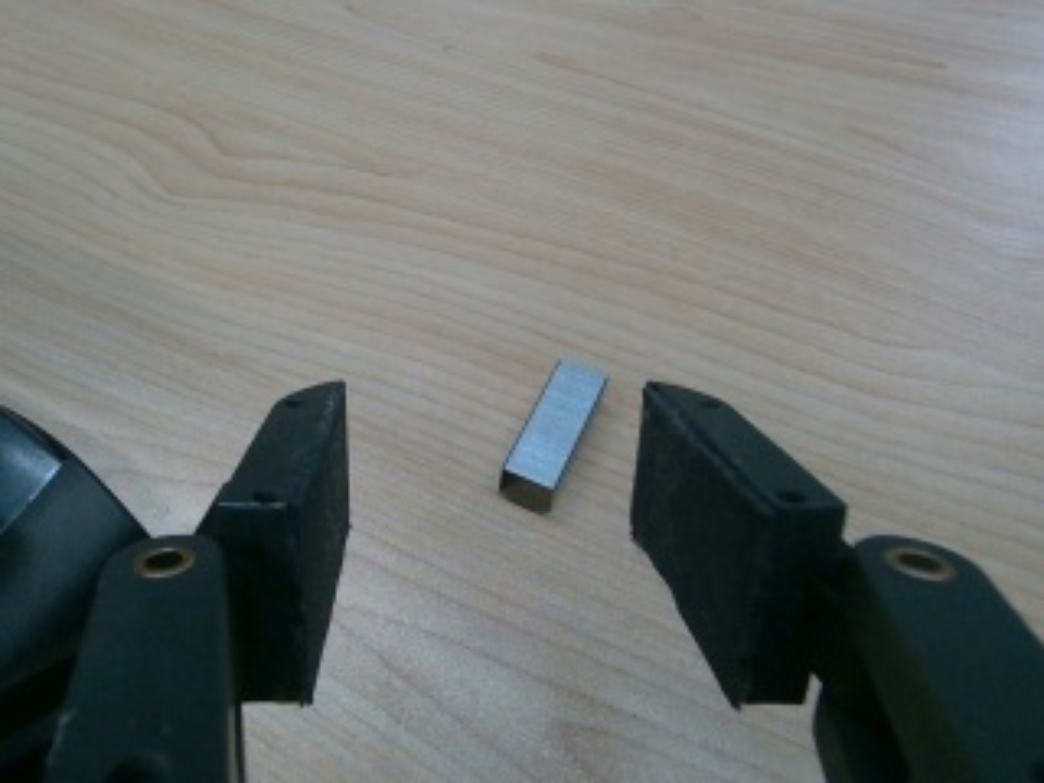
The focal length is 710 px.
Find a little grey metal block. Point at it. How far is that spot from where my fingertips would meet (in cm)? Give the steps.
Where the fingertips would meet: pixel (488, 432), depth ≈ 11.2 cm
Little grey metal block: pixel (536, 464), depth ≈ 15.7 cm
Forward = object depth − fingertip depth = 15.7 − 11.2 = 4.5 cm
Right of the fingertips ≈ 1.4 cm
Down from the fingertips ≈ 1.0 cm
Straight-line distance = √(forward² + right² + down²) = √(4.5² + 1.4² + 1.0²) = 4.8 cm
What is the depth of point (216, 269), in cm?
21.0
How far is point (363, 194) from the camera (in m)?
0.229
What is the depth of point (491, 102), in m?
0.259
